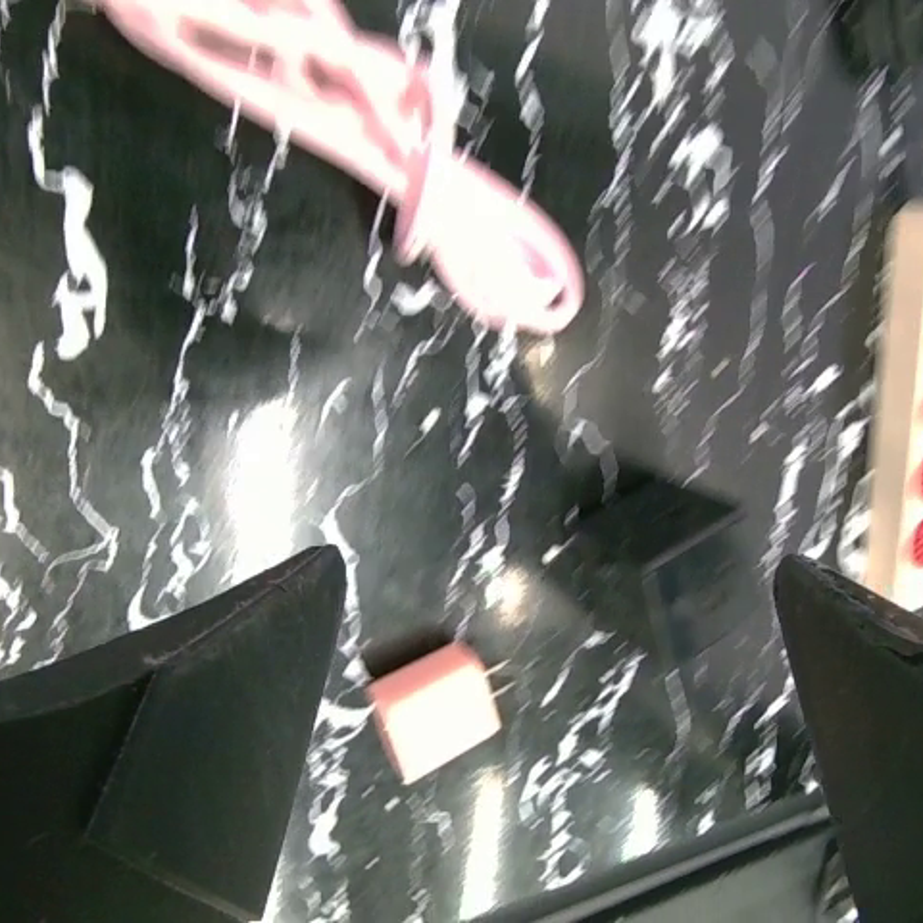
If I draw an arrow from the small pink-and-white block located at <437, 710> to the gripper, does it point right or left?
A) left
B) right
B) right
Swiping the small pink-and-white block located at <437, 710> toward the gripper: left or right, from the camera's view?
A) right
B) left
A) right
